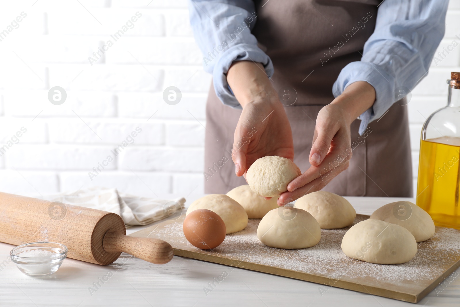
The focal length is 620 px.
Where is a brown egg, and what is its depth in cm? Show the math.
Position in the image: (204, 229)
Opposite edges: (185, 219), (224, 239)
Span in the image = √((224 − 185)² + (239 − 219)²) = 44 px
Real span ≈ 5.6 cm
Distance = focal length × real span / span in the image = 620 × 5.6 / 44 = 78.9 cm
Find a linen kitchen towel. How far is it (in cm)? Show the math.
Position in the image: (122, 204)
Opposite edges: (40, 197), (181, 212)
Span in the image = √((181 − 40)² + (212 − 197)²) = 142 px
Real span ≈ 22.7 cm
Distance = focal length × real span / span in the image = 620 × 22.7 / 142 = 99.1 cm
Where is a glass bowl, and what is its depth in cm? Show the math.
Position in the image: (39, 257)
Opposite edges: (11, 259), (66, 255)
Span in the image = √((66 − 11)² + (259 − 255)²) = 55 px
Real span ≈ 6.5 cm
Distance = focal length × real span / span in the image = 620 × 6.5 / 55 = 73.3 cm
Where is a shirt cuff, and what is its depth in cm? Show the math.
Position in the image: (374, 81)
Opposite edges: (349, 63), (384, 112)
Span in the image = √((384 − 349)² + (112 − 63)²) = 60 px
Real span ≈ 9.5 cm
Distance = focal length × real span / span in the image = 620 × 9.5 / 60 = 98.2 cm
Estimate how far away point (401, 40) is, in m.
0.99
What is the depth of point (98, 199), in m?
1.01
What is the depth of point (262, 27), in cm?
114.1
